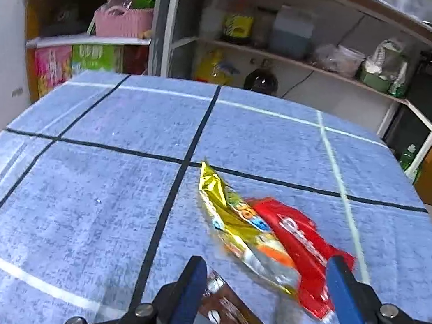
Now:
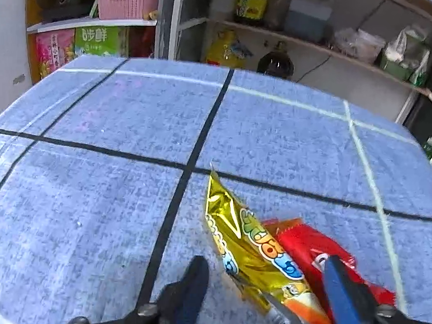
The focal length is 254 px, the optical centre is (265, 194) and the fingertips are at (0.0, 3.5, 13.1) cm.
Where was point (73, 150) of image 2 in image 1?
[89, 148]
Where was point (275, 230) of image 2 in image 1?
[253, 204]
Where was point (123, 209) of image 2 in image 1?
[134, 190]
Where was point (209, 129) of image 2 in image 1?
[201, 134]
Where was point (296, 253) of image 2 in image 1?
[268, 218]
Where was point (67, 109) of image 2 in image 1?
[80, 116]
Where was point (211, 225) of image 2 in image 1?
[203, 197]
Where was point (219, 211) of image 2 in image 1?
[210, 187]
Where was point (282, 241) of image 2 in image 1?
[258, 209]
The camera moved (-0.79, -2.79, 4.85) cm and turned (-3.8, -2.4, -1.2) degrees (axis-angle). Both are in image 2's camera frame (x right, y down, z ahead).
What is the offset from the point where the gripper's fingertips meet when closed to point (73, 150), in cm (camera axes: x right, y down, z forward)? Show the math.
Same point in image 1: (89, 148)
Lens distortion: too large to triangulate
Depth by eye ≈ 16.8 cm
Right of the camera ≈ -16.3 cm
Down from the camera ≈ -3.8 cm
Offset = (right, down, depth) − fingertips = (-16.3, -3.8, 16.8) − (0.0, 3.5, 13.1) = (-16.3, -7.3, 3.7) cm
Between the fingers? no
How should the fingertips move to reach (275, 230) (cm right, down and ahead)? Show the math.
Same point in image 1: (253, 204)
Lens distortion: small
Without the rotation = (253, 204) rotated by (3.8, 2.4, 1.2) degrees = (264, 187)
Parallax in y = 187 − 230 = -43 px
Pixels from centre = 187 − 194 = -7 px
Depth = (focal length × move down − pixels from centre × move ahead) / parallax = (254 × (-2.79) − (-7) × 4.85) / (-43) = (-708.66 − (-33.95)) / (-43) = -674.71 / (-43) = 15.7 cm
Right of the camera = (x − centre x) × depth / focal length = (275 − 265) × 15.7 / 254 = 0.6 cm
Down from the camera = (y − centre y) × depth / focal length = (230 − 194) × 15.7 / 254 = 2.2 cm
Offset = (right, down, depth) − fingertips = (0.6, 2.2, 15.7) − (0.0, 3.5, 13.1) = (0.6, -1.3, 2.6) cm
Between the fingers? no
